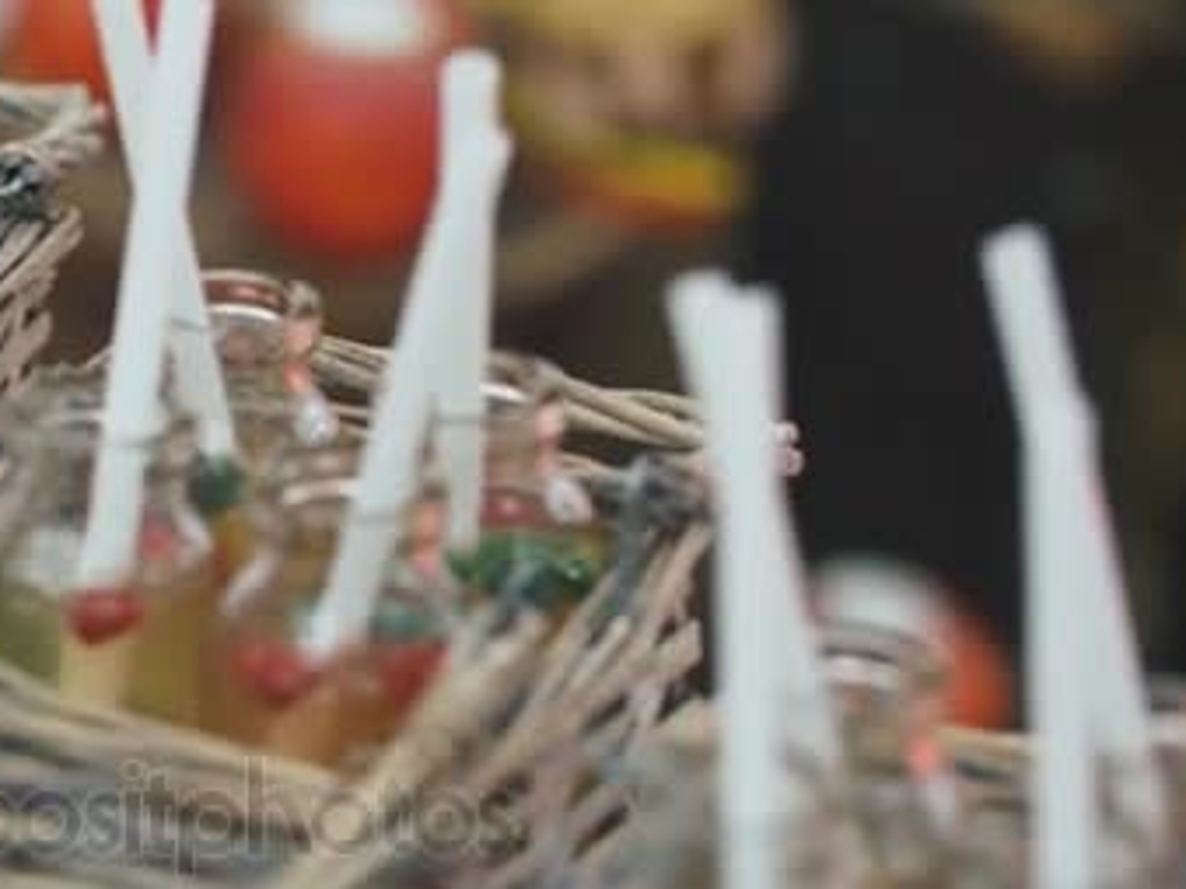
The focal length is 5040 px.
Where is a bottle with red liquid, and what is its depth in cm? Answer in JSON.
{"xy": [47, 554], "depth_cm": 119.7}
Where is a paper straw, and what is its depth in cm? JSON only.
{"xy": [1054, 628], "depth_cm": 102.1}
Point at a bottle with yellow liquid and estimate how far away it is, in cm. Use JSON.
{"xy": [897, 834], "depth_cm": 105.3}
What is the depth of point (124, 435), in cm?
117.3
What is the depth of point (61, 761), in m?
1.13
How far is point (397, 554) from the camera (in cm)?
116.6
